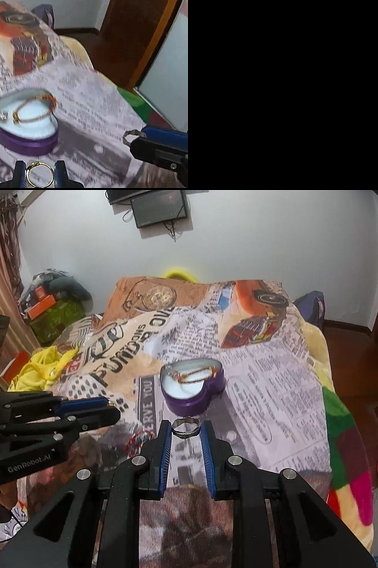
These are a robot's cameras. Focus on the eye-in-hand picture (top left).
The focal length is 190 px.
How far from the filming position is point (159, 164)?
0.123m

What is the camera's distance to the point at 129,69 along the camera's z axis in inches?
74.87

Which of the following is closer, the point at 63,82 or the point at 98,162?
the point at 98,162

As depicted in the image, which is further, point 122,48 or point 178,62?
point 122,48

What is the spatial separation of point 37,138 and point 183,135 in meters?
0.152

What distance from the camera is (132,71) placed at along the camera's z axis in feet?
6.224

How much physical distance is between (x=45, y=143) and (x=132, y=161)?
0.126 meters

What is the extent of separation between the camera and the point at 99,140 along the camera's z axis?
261mm

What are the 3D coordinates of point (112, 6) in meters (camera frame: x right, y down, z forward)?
(0.266, -1.009, 2.028)

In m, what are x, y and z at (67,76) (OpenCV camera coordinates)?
(-0.051, -0.035, 0.368)

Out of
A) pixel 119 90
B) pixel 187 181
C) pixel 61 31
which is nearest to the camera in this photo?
pixel 187 181

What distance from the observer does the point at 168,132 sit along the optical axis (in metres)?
0.149

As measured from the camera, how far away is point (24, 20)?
0.624 meters

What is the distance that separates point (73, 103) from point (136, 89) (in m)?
1.159

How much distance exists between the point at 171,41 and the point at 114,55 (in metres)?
0.952

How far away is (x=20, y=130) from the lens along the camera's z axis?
20.5 centimetres

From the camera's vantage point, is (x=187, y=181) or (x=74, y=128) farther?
(x=74, y=128)

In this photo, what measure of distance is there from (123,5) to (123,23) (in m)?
0.208

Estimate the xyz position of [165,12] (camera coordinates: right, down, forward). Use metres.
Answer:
(0.484, -0.516, 1.053)

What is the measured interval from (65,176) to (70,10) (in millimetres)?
1984

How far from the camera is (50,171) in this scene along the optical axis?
19.8 cm

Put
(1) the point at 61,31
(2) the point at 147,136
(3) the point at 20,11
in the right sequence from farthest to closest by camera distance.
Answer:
(1) the point at 61,31 > (3) the point at 20,11 > (2) the point at 147,136

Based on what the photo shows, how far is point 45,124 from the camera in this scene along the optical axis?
0.220 meters
